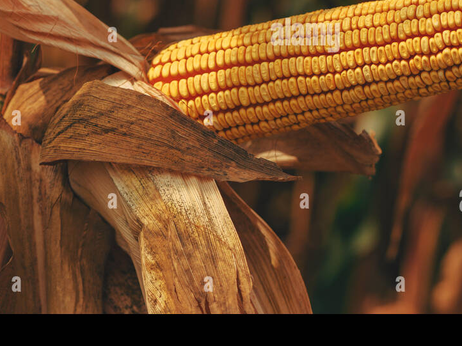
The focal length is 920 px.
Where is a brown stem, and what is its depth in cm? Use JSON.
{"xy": [7, 55], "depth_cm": 41.0}
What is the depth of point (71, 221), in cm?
38.0
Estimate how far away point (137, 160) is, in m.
0.356
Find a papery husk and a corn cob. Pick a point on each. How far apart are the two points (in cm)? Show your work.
Papery husk: pixel (144, 136), depth ≈ 35.6 cm
Corn cob: pixel (362, 55), depth ≈ 35.4 cm
Gap in the image plane ≈ 9.0 cm
Depth gap = 35.6 − 35.4 = 0.2 cm
Distance = √(gap in the image plane² + depth gap²) = √(9.0² + 0.2²) = 9.0 cm
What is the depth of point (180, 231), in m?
0.354
